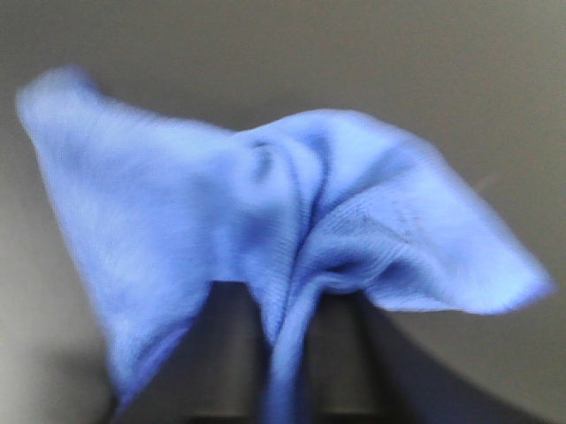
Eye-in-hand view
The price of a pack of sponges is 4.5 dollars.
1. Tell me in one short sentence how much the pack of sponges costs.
The pack of sponges costs 4.5 dollars.
2. How much distance lies between the spot at (417, 289) and the blue cloth at (178, 203), point to point?
7.8 centimetres
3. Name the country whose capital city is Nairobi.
Kenya
4. I'd like the distance from the camera to the blue cloth at (178, 203).
13.0 centimetres
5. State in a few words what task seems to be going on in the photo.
Picking up a cloth
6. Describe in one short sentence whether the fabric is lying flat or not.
The fabric is bunched up and creased.
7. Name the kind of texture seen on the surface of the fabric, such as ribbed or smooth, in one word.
Ribbed
